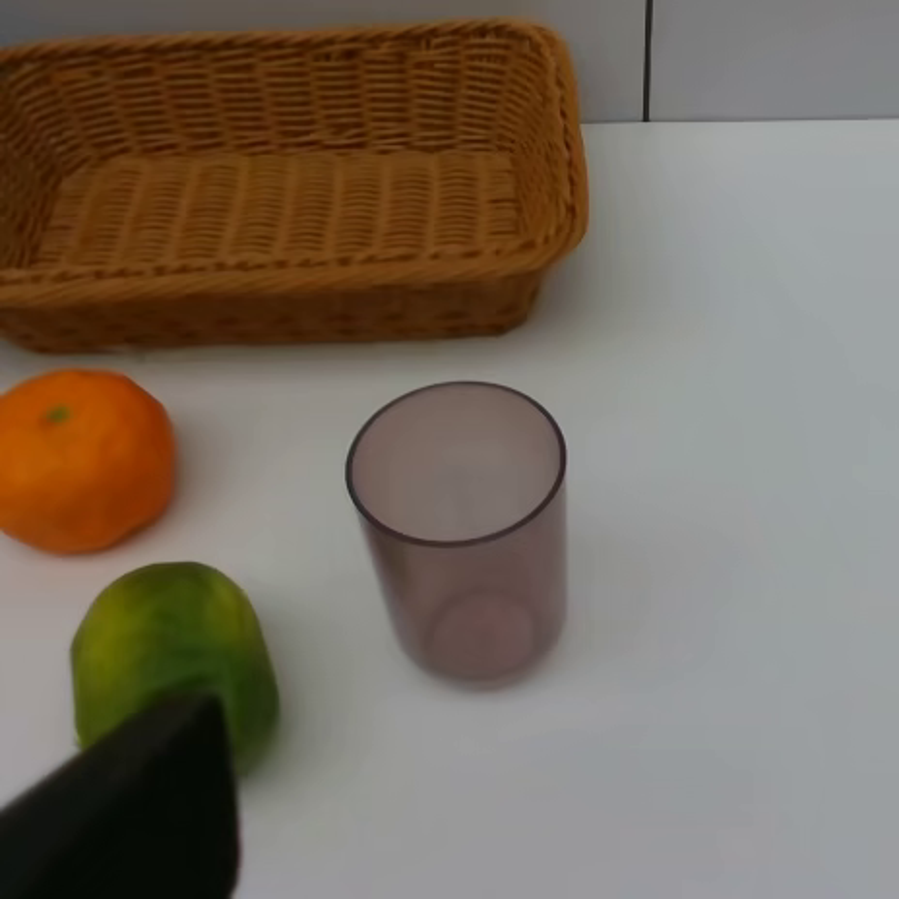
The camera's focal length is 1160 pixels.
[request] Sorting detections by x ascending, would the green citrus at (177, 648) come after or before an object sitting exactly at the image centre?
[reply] before
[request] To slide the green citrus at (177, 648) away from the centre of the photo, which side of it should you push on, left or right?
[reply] right
